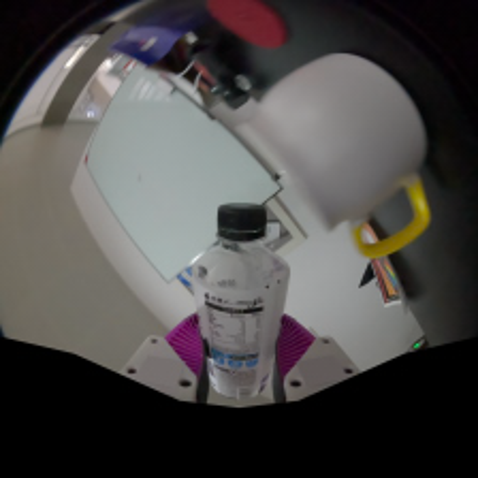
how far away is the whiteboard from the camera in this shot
That's 80.2 cm.
